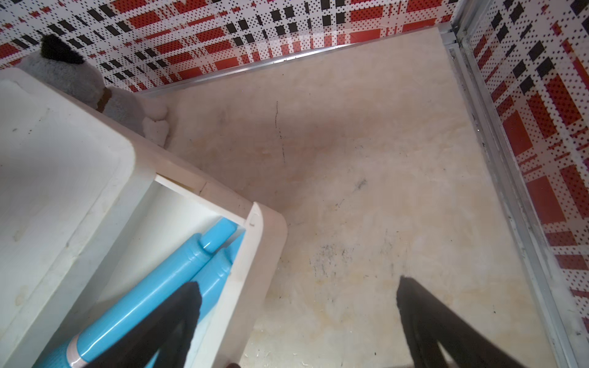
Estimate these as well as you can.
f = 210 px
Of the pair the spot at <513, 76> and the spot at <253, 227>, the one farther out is the spot at <513, 76>.
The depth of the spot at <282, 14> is 46.3 cm.
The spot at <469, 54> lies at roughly 44.5 cm from the camera.
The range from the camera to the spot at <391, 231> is 34.4 cm.
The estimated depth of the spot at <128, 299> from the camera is 19.9 cm.
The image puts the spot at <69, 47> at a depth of 34.9 cm.
